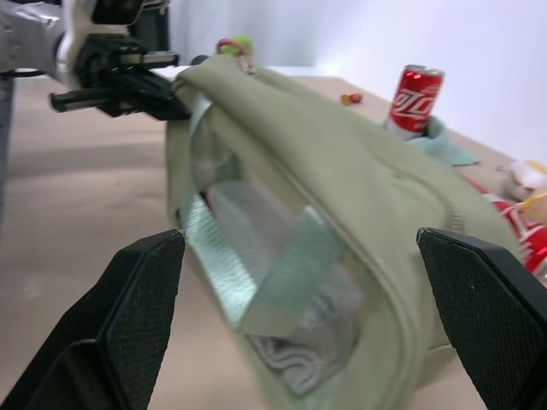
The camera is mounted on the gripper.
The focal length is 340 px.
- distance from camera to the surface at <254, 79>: 212 millimeters
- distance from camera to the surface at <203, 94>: 217 millimeters
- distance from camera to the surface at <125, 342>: 62 millimeters
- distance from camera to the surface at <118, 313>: 60 millimeters
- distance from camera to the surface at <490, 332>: 69 millimeters
